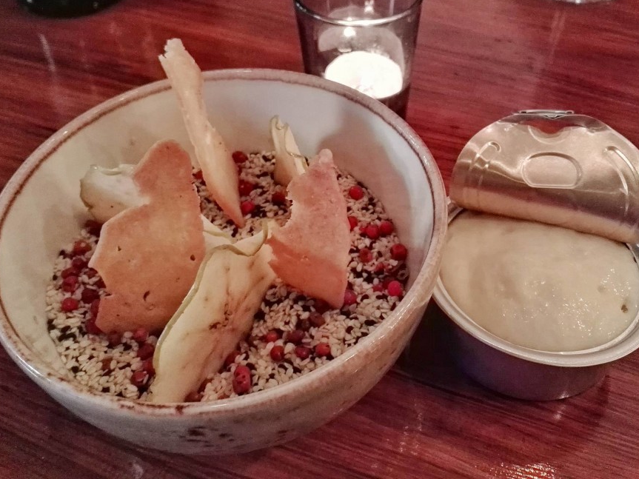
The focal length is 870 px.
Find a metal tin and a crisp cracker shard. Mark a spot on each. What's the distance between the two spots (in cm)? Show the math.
Metal tin: pixel (563, 197), depth ≈ 31.6 cm
Crisp cracker shard: pixel (152, 244), depth ≈ 29.9 cm
Offset across the image ≈ 14.7 cm
Depth offset = 31.6 − 29.9 = 1.7 cm
Distance = √(offset across the image² + depth offset²) = √(14.7² + 1.7²) = 14.8 cm
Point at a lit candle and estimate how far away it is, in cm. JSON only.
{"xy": [366, 73], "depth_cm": 40.7}
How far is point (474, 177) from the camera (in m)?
0.323
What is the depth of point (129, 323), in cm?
30.8
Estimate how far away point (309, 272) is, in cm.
30.7
